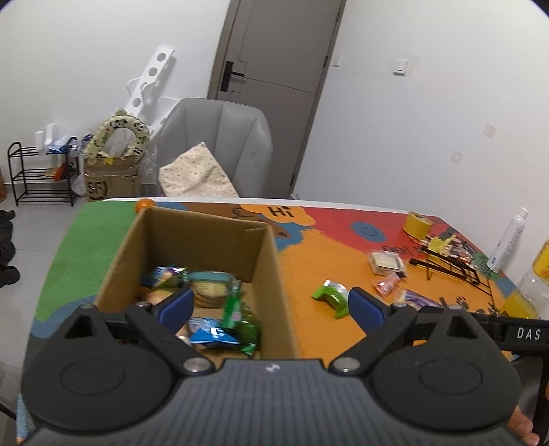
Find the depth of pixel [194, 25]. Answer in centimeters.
130.5 centimeters
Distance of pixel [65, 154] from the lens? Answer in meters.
1.418 meters
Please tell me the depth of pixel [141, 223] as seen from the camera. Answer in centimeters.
26.5 centimeters
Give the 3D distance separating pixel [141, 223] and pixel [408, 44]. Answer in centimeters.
154.1 centimeters
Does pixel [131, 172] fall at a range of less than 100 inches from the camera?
Yes
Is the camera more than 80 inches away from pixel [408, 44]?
No
